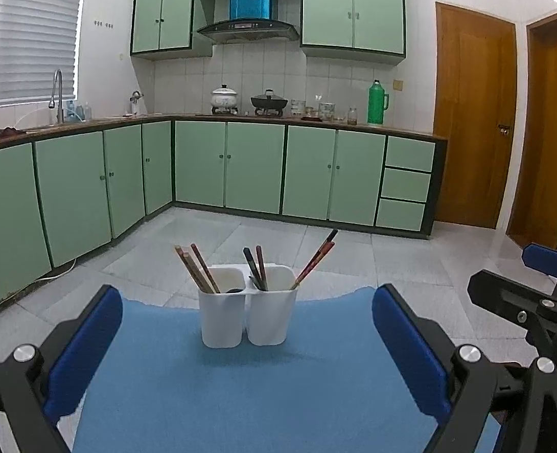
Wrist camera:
Am I right that the grey tiled floor at (348, 242) is closer to the camera than pixel (212, 53), or not? Reply YES or NO. YES
How far away from the viewer does the blue mat at (246, 405) sit? 37 cm
Work out how far pixel (110, 154) is from the camera's viewpoint. 164 cm
depth of pixel (118, 26) 201 cm
In this photo, does pixel (137, 179) lie less than 300 cm from the point the shot was taken from? Reply YES or NO. YES
